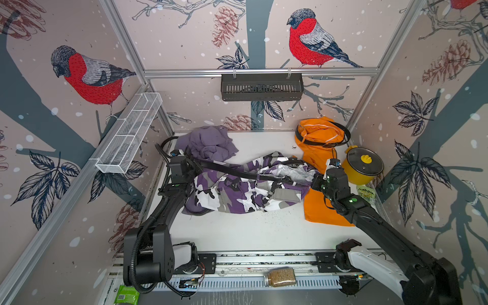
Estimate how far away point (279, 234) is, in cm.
83.4
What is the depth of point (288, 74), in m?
0.923
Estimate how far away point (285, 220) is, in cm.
86.0
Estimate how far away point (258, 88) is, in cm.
107.3
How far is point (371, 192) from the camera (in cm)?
94.2
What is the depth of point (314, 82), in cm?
102.9
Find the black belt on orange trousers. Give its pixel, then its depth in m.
(338, 143), 1.101 m
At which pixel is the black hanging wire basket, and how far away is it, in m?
(234, 87), 0.958 m
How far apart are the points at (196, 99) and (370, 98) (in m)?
1.001
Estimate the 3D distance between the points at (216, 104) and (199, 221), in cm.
66.4
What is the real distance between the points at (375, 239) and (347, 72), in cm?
78.1
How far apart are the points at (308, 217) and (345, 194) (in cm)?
29.6
